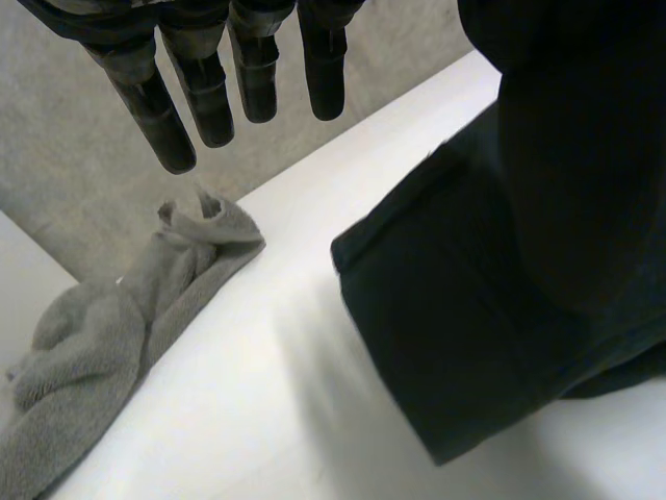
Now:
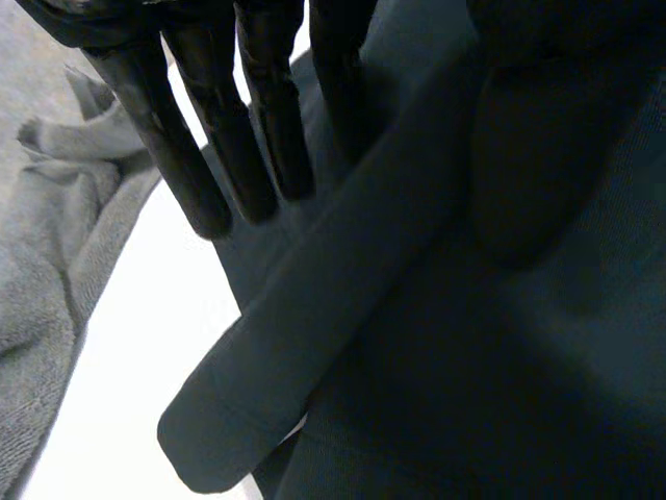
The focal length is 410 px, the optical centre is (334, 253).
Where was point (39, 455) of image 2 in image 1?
[79, 464]
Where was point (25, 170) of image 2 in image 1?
[156, 234]
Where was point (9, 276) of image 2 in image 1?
[111, 320]
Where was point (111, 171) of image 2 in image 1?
[211, 251]
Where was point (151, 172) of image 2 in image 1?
[236, 260]
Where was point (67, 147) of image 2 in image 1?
[184, 229]
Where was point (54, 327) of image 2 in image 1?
[125, 368]
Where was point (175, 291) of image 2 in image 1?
[212, 369]
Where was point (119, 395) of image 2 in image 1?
[144, 439]
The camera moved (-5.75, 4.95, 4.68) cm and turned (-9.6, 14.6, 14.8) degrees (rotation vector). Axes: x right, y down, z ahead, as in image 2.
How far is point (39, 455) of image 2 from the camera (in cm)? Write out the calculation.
Match in image 1: (79, 464)
Lens distortion: small
Corrected for the turn = (79, 464) rotated by (9.6, -14.6, -14.8) degrees = (5, 491)
Parallax in y = 491 - 455 = 36 px
Pixels from centre = 491 - 253 = 238 px
Depth = (focal length * move down - pixels from centre * move ahead) / parallax = (410 * 4.95 - 238 * 4.68) / 36 = (2029.5 - 1113.84) / 36 = 915.66 / 36 = 25.4 cm
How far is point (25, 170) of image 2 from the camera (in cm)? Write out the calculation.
Match in image 1: (156, 234)
Lens distortion: small
Corrected for the turn = (156, 234) rotated by (9.6, -14.6, -14.8) degrees = (2, 226)
Parallax in y = 226 - 170 = 56 px
Pixels from centre = 226 - 253 = -27 px
Depth = (focal length * move down - pixels from centre * move ahead) / parallax = (410 * 4.95 - (-27) * 4.68) / 56 = (2029.5 - (-126.36)) / 56 = 2155.86 / 56 = 38.5 cm
